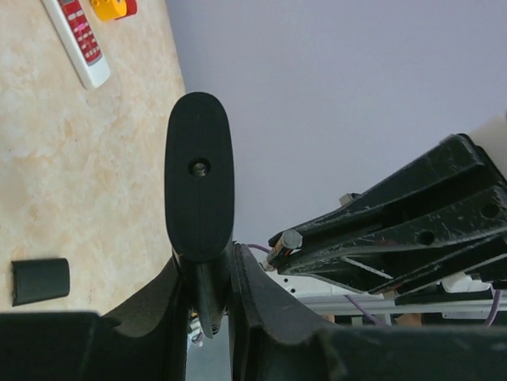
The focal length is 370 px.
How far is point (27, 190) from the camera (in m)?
0.350
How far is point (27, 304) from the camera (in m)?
0.335
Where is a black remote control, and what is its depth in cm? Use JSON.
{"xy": [199, 174], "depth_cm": 8.3}
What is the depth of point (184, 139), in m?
0.083
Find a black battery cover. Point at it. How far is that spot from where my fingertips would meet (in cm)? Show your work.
Where the fingertips would meet: pixel (214, 252), depth: about 14.9 cm
Black battery cover: pixel (40, 281), depth: about 34.2 cm
Forward = object depth - fingertip depth = 34.2 - 14.9 = 19.3 cm
Right of the fingertips: about -16.3 cm
Down from the fingertips: about 5.3 cm
Total distance = sqrt(forward^2 + right^2 + down^2) = sqrt(19.3^2 + (-16.3)^2 + 5.3^2) = 25.8 cm
